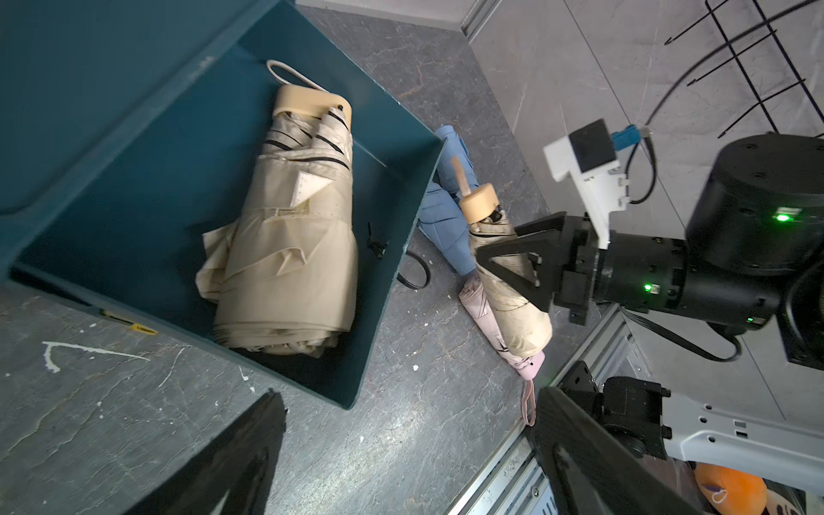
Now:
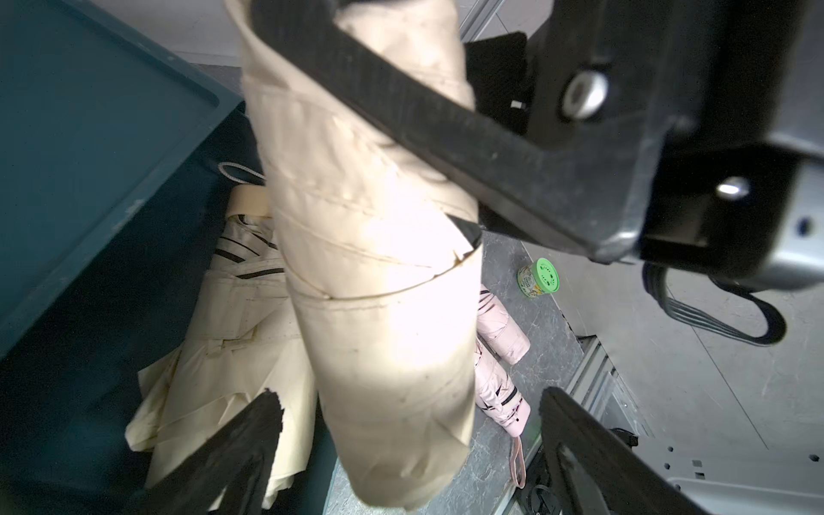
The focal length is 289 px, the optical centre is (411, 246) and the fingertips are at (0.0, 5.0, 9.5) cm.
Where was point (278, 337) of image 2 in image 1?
[326, 214]
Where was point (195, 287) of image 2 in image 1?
[245, 170]
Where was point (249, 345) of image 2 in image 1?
[301, 217]
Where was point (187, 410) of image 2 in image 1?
[249, 263]
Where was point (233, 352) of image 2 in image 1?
[288, 220]
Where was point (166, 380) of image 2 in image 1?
[227, 243]
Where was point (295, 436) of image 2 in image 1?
[342, 299]
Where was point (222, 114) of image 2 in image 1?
[271, 2]
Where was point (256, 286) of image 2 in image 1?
[307, 168]
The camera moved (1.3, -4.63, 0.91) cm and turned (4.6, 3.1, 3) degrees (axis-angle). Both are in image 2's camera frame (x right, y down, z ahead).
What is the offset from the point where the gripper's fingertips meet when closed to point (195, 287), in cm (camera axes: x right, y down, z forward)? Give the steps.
In image 1: (245, 170)
Lens distortion: small, but non-square pixels can throw off triangulation
Estimated depth ≈ 18.3 cm
Right of the camera = (x - centre x) · depth / focal length = (195 - 411) · 18.3 / 289 = -13.7 cm
Down from the camera = (y - centre y) · depth / focal length = (287 - 246) · 18.3 / 289 = 2.6 cm
Offset = (right, down, depth) - fingertips = (-13.7, 2.6, 18.3) - (0.0, 5.0, 9.5) = (-13.7, -2.4, 8.8) cm
Between the fingers? no
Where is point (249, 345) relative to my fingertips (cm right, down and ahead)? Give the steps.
In image 1: (301, 217)
Lens distortion: small
Corrected for the turn = (301, 217) rotated by (-4.6, -3.1, -3) degrees = (282, 246)
Shift in y = 246 - 345 = -99 px
Pixels from centre = 246 - 246 = 0 px
Depth = (focal length · move down - pixels from centre · move ahead) / shift = (289 · (-4.63) - 0 · 0.91) / (-99) = (-1338.07 - 0) / (-99) = -1338.07 / (-99) = 13.5 cm
Right of the camera ≈ -7.6 cm
Down from the camera ≈ 4.4 cm
Offset = (right, down, depth) - fingertips = (-7.6, 4.4, 13.5) - (0.0, 5.0, 9.5) = (-7.6, -0.6, 4.0) cm
Between the fingers? no
